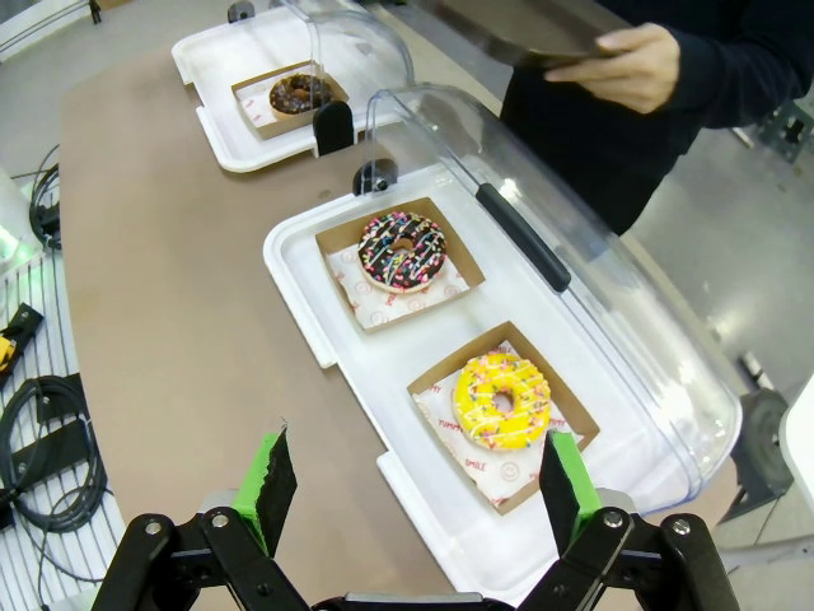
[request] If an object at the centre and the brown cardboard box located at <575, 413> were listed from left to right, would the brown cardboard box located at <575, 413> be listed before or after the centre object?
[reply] after
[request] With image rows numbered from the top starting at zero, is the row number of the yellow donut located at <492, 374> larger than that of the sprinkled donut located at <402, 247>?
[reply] yes
